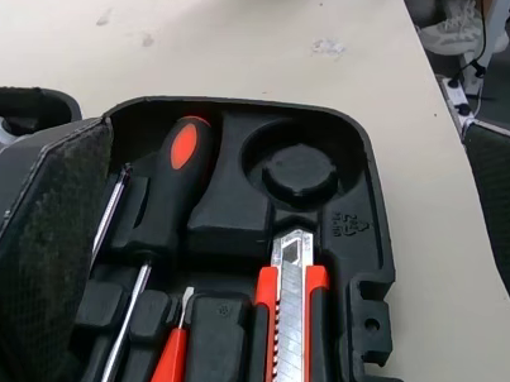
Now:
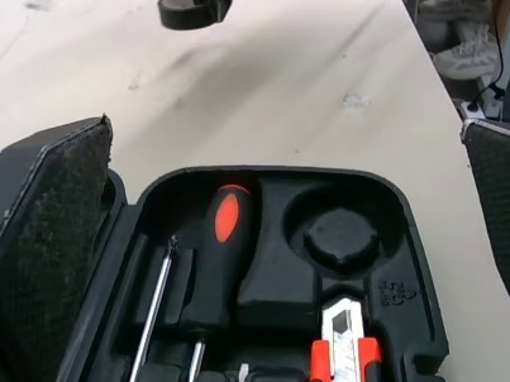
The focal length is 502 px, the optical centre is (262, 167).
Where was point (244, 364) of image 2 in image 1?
[190, 288]
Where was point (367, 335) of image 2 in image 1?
[316, 263]
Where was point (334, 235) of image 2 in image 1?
[293, 170]
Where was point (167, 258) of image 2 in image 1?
[120, 183]
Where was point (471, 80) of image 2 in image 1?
[454, 56]
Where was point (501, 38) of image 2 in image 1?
[486, 15]
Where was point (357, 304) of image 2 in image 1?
[309, 235]
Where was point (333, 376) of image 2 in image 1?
[278, 301]
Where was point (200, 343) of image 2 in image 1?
[146, 266]
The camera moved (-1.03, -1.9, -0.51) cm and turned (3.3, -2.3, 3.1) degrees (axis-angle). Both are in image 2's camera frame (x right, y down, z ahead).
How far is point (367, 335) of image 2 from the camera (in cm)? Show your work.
Same point in image 1: (316, 263)
Lens distortion: small
Corrected for the turn = (316, 263) rotated by (-3.3, 2.3, -3.1) degrees = (343, 290)
Disparity in y = 290 - 335 = -45 px
Pixels from centre = 290 - 167 = 123 px
Depth = (focal length * move down - pixels from centre * move ahead) / disparity = (502 * (-1.9) - 123 * (-0.51)) / (-45) = (-953.8 - (-62.73)) / (-45) = -891.07 / (-45) = 19.8 cm
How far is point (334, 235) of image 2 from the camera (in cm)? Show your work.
Same point in image 1: (293, 170)
Lens distortion: small
Corrected for the turn = (293, 170) rotated by (-3.3, 2.3, -3.1) degrees = (314, 197)
Disparity in y = 197 - 235 = -38 px
Pixels from centre = 197 - 167 = 30 px
Depth = (focal length * move down - pixels from centre * move ahead) / disparity = (502 * (-1.9) - 30 * (-0.51)) / (-38) = (-953.8 - (-15.3)) / (-38) = -938.5 / (-38) = 24.7 cm
